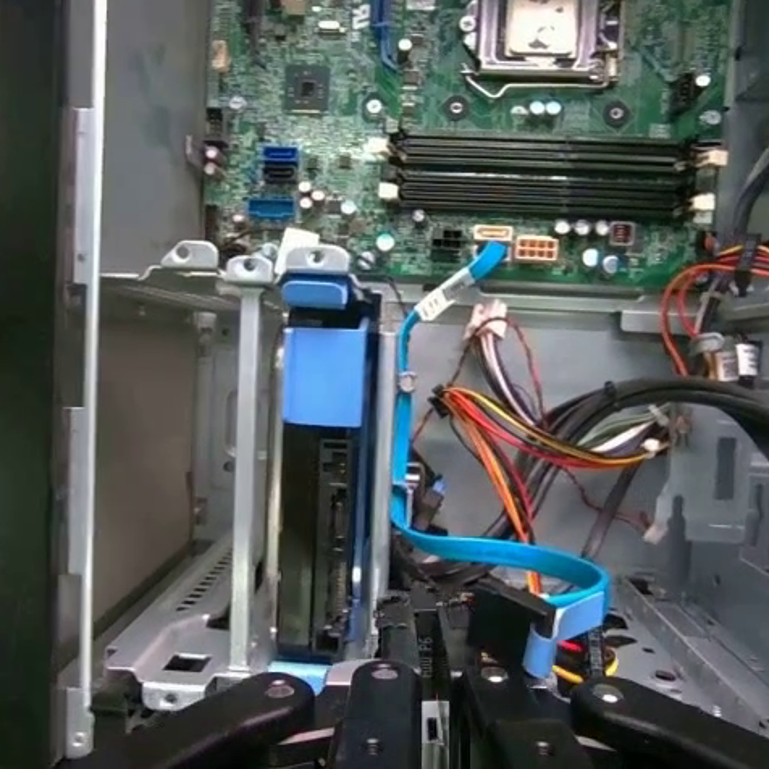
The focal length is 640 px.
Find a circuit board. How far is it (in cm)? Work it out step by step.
Location: (336, 89)
Edges: (209, 123), (717, 142)
Span in pixels = sqrt((717 - 209)**2 + (142 - 123)**2) = 508 px
Real span ~ 23.7 cm
Depth = focal length * real span / span in pixels = 640 * 23.7 / 508 = 29.9 cm
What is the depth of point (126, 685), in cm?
17.5
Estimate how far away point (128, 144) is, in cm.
23.7
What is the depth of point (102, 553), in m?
0.217
